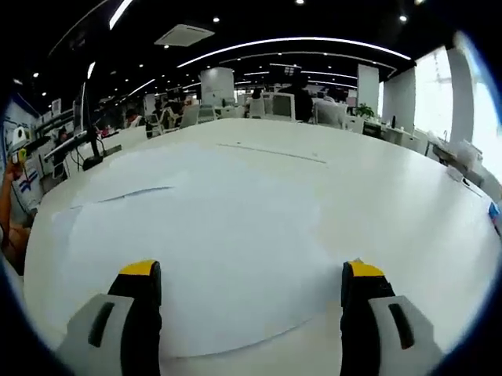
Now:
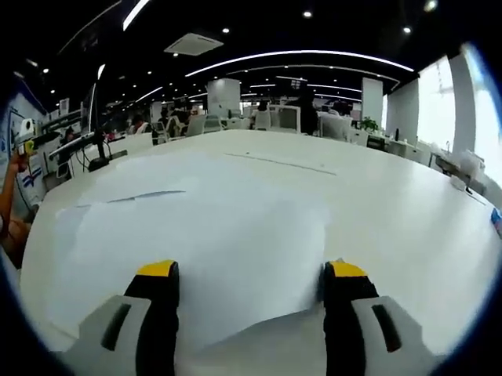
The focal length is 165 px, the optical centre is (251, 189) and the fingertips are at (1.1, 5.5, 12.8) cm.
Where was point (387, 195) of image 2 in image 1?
[384, 185]
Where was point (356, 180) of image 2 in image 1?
[350, 169]
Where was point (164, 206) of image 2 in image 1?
[155, 203]
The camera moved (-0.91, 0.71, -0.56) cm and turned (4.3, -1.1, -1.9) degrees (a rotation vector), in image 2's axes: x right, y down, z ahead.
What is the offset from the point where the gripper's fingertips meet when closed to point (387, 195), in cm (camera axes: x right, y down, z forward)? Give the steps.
In image 1: (384, 185)
Lens distortion: too large to triangulate
Estimated depth: about 22.4 cm
Right of the camera: about 24.8 cm
Down from the camera: about 1.0 cm
Offset = (right, down, depth) - fingertips = (24.8, 1.0, 22.4) - (1.1, 5.5, 12.8) = (23.7, -4.5, 9.6) cm
Is that point where the fingertips would close? no
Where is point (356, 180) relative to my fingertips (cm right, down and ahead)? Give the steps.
In image 1: (350, 169)
Lens distortion: too large to triangulate
Estimated depth: about 28.2 cm
Right of the camera: about 21.0 cm
Down from the camera: about -1.9 cm
Offset = (right, down, depth) - fingertips = (21.0, -1.9, 28.2) - (1.1, 5.5, 12.8) = (19.9, -7.4, 15.4) cm
Is that point where the fingertips would close? no
